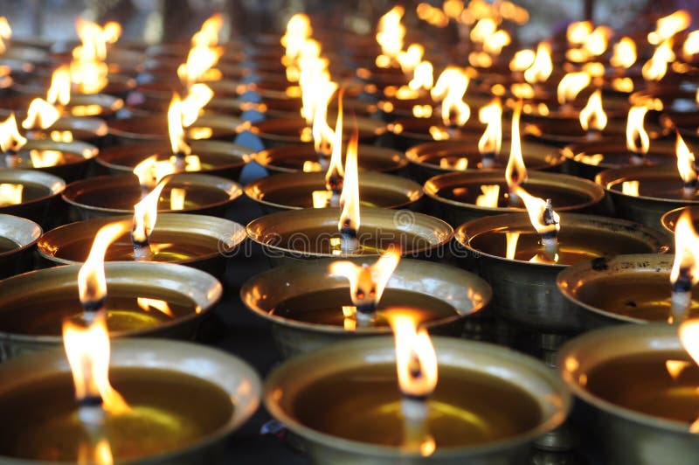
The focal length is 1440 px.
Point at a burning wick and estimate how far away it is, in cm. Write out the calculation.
Location: (145, 223)
Edges: (137, 260), (161, 181)
Apparent size = √((161 - 137)² + (260 - 181)²) = 83 px
Real size ≈ 3.7 cm
Depth = focal length · real size / apparent size = 1440 · 3.7 / 83 = 64.2 cm
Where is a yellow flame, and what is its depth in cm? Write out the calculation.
Location: (350, 188)
Edges: (349, 228), (355, 130)
Apparent size = √((355 - 349)² + (228 - 130)²) = 98 px
Real size ≈ 4.4 cm
Depth = focal length · real size / apparent size = 1440 · 4.4 / 98 = 64.7 cm
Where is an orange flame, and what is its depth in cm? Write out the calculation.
Location: (92, 363)
Edges: (79, 324), (111, 412)
Apparent size = √((111 - 79)² + (412 - 324)²) = 94 px
Real size ≈ 3.2 cm
Depth = focal length · real size / apparent size = 1440 · 3.2 / 94 = 49.0 cm
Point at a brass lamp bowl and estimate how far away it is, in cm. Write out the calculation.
Location: (321, 280)
Edges: (247, 306), (490, 292)
Apparent size = √((490 - 247)² + (306 - 292)²) = 243 px
Real size ≈ 10.0 cm
Depth = focal length · real size / apparent size = 1440 · 10.0 / 243 = 59.3 cm
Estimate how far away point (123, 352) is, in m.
0.522
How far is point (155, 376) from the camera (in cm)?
51.8
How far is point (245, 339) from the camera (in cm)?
66.7
